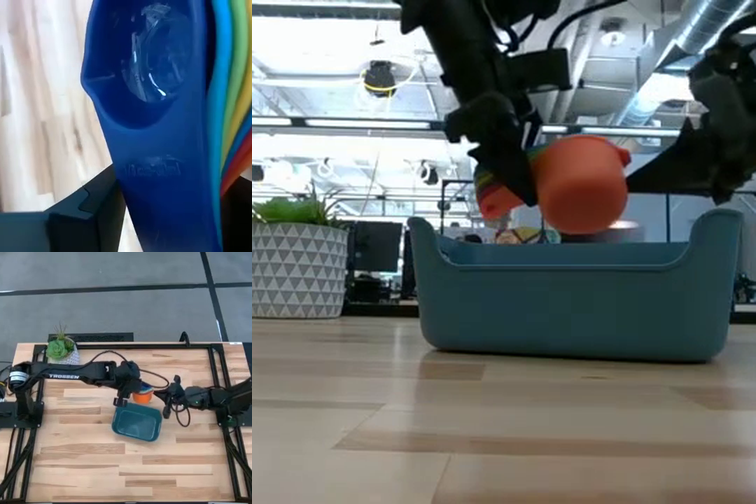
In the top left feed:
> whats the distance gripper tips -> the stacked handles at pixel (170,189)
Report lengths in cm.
Around 3.8 cm, I'd say.
